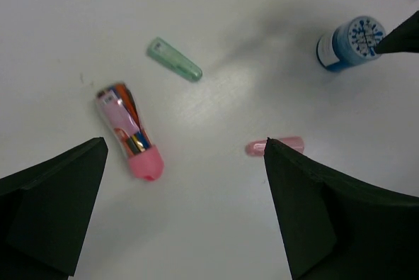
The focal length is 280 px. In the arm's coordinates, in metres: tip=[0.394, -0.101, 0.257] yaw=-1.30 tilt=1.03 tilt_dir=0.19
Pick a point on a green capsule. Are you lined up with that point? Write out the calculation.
Green capsule: pixel (172, 59)
Spot straight below the gripper: (168, 150)
Error right in the picture ≈ 0.005 m
Error up in the picture ≈ 0.125 m
Picture right, in the arm's axes = (cos(yaw), sin(yaw)) = (cos(-1.30), sin(-1.30)) = (0.267, -0.964)
Picture up, in the arm's axes = (-sin(yaw), cos(yaw)) = (0.964, 0.267)
Move = error right × picture right + error up × picture up = 0.005 × (0.267, -0.964) + 0.125 × (0.964, 0.267) = (0.122, 0.029) m
Goal = tip + move = (0.394, -0.101) + (0.122, 0.029) = (0.516, -0.072) m
Length of the move = √(0.122² + 0.029²) = 0.125 m
Lined up (within 0.02 m)? 0.125 ≥ 0.02, so no
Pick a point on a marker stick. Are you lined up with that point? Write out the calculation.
Marker stick: pixel (128, 130)
Spot straight below the gripper: (168, 150)
Error right in the picture ≈ -0.052 m
Error up in the picture ≈ 0.025 m
Picture right, in the arm's axes = (cos(yaw), sin(yaw)) = (cos(-1.30), sin(-1.30)) = (0.267, -0.964)
Picture up, in the arm's axes = (-sin(yaw), cos(yaw)) = (0.964, 0.267)
Move = error right × picture right + error up × picture up = -0.052 × (0.267, -0.964) + 0.025 × (0.964, 0.267) = (0.010, 0.057) m
Goal = tip + move = (0.394, -0.101) + (0.010, 0.057) = (0.404, -0.044) m
Length of the move = √(0.010² + 0.057²) = 0.058 m
Lined up (within 0.02 m)? 0.058 ≥ 0.02, so no
